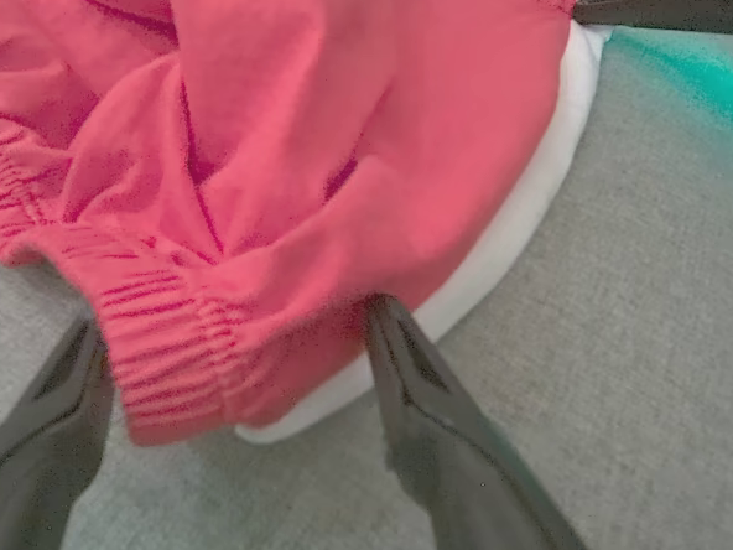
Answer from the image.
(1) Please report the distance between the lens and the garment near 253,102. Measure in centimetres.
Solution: 13.9
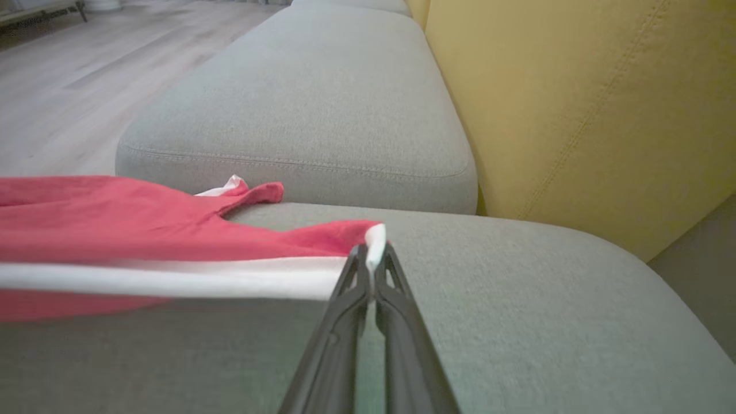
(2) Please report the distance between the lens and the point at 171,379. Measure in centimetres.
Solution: 14.9
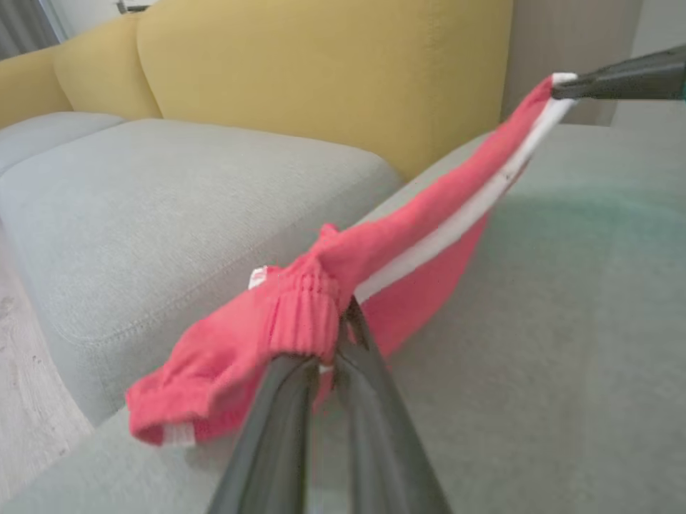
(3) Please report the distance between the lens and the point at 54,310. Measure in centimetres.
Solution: 38.6
